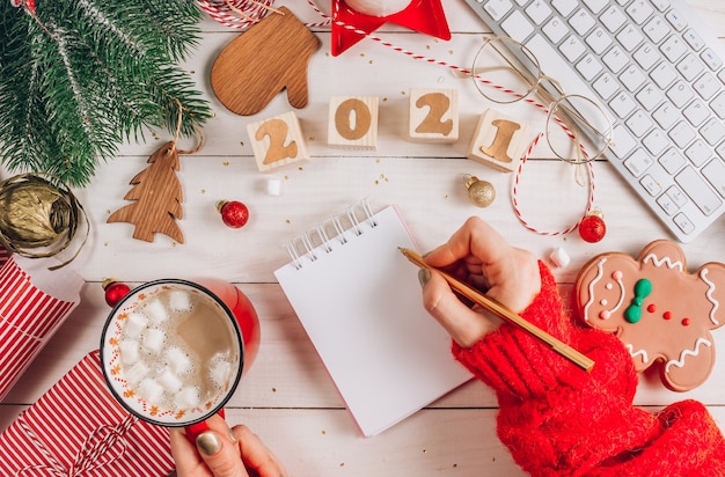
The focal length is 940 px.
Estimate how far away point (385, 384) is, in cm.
71.5
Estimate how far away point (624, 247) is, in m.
0.727
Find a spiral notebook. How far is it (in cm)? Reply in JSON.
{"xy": [370, 316], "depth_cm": 71.8}
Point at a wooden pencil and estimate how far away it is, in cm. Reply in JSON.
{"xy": [504, 313], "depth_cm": 64.0}
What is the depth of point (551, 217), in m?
0.728
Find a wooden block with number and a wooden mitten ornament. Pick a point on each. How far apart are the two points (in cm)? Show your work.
Wooden block with number: at (278, 141), depth ≈ 70.8 cm
Wooden mitten ornament: at (265, 65), depth ≈ 72.5 cm
Gap across the image ≈ 6.2 cm
Depth gap = 72.5 - 70.8 = 1.7 cm
Distance = sqrt(gap across the image^2 + depth gap^2) = sqrt(6.2^2 + 1.7^2) = 6.4 cm
